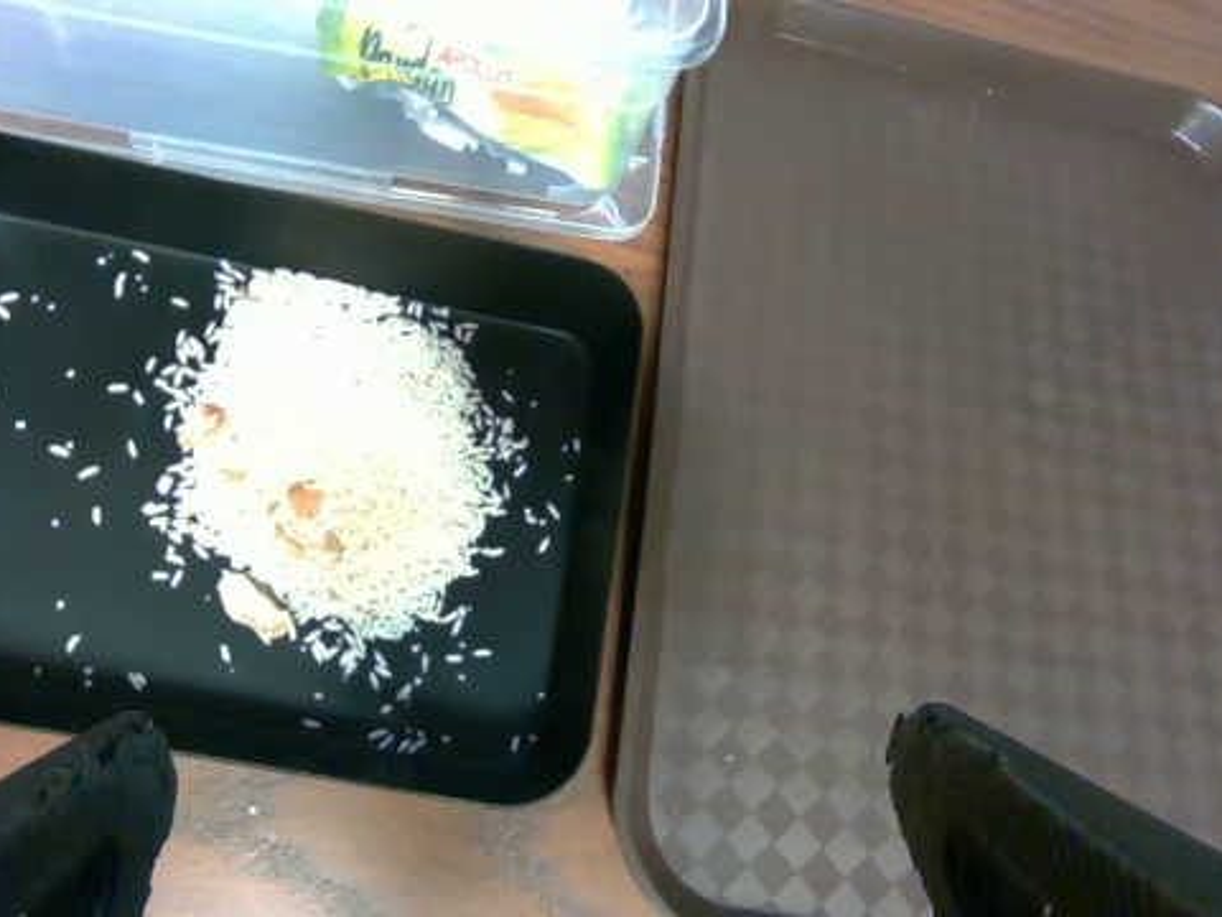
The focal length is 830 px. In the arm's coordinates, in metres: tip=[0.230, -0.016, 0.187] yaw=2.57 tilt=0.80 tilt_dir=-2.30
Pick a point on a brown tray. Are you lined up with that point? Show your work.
Brown tray: pixel (991, 520)
Where the gripper would land if lowered straight down: (428, 750)
Error right in the picture ≈ 0.223 m
Error up in the picture ≈ 0.089 m
Picture right, in the arm's axes = (cos(yaw), sin(yaw)) = (cos(2.57), sin(2.57)) = (-0.841, 0.541)
Picture up, in the arm's axes = (-sin(yaw), cos(yaw)) = (-0.541, -0.841)
Move = error right * picture right + error up * picture up = 0.223 * (-0.841, 0.541) + 0.089 * (-0.541, -0.841) = (-0.236, 0.046) m
Goal = tip + move = (0.230, -0.016) + (-0.236, 0.046) = (-0.006, 0.030) m
Length of the move = sqrt((-0.236)^2 + 0.046^2) = 0.240 m
Lined up (within 0.02 m)? 0.240 >= 0.02, so no
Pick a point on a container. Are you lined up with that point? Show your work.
Container: pixel (250, 90)
Where the gripper would land if lowered straight down: (428, 750)
Error right in the picture ≈ -0.079 m
Error up in the picture ≈ 0.230 m
Picture right, in the arm's axes = (cos(yaw), sin(yaw)) = (cos(2.57), sin(2.57)) = (-0.841, 0.541)
Picture up, in the arm's axes = (-sin(yaw), cos(yaw)) = (-0.541, -0.841)
Move = error right * picture right + error up * picture up = -0.079 * (-0.841, 0.541) + 0.230 * (-0.541, -0.841) = (-0.058, -0.236) m
Goal = tip + move = (0.230, -0.016) + (-0.058, -0.236) = (0.172, -0.252) m
Length of the move = sqrt((-0.058)^2 + (-0.236)^2) = 0.243 m
Lined up (within 0.02 m)? 0.243 >= 0.02, so no
